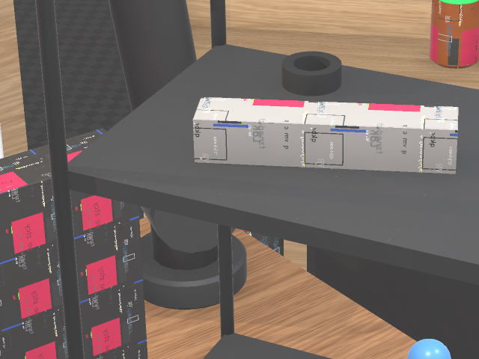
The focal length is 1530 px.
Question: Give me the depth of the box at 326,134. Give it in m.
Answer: 1.2 m

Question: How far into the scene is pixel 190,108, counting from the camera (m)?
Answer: 1.3 m

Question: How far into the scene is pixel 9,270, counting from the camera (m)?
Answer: 1.3 m

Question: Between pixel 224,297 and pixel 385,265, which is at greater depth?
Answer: pixel 385,265

